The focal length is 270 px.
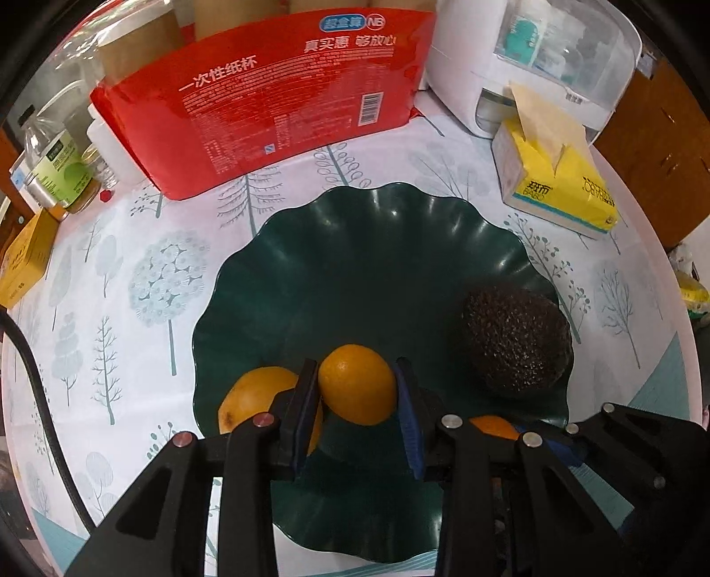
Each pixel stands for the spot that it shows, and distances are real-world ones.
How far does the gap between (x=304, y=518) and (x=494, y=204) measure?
0.279m

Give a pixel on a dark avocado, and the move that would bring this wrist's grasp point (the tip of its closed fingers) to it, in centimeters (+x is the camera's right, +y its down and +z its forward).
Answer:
(517, 340), offset (8.1, -1.5, -1.4)

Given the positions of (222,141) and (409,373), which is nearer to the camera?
(409,373)

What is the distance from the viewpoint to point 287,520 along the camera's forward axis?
108 millimetres

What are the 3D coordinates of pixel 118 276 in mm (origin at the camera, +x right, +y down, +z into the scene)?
(-219, -22, 184)

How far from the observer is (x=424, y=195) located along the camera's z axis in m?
0.182

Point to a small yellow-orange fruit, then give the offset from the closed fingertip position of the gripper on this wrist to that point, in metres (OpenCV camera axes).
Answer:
[357, 384], offset (0.002, -0.003, -0.029)

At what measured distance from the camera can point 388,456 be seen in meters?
0.139

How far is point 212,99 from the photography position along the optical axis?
131mm

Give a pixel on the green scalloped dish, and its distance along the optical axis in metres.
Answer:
(355, 249), 0.183 metres

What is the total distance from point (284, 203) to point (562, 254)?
0.845ft

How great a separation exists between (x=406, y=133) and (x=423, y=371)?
9.53 inches

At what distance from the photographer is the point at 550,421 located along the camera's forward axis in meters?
0.128

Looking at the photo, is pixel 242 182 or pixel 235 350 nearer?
pixel 235 350

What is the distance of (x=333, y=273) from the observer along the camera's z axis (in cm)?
17.8

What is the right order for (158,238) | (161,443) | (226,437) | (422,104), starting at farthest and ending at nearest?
(422,104) → (158,238) → (161,443) → (226,437)

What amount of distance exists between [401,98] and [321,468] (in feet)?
1.022

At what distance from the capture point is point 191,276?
18.4 cm

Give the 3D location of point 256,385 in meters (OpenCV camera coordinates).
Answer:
(-0.043, 0.037, 0.111)

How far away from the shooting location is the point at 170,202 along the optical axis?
21.5 cm
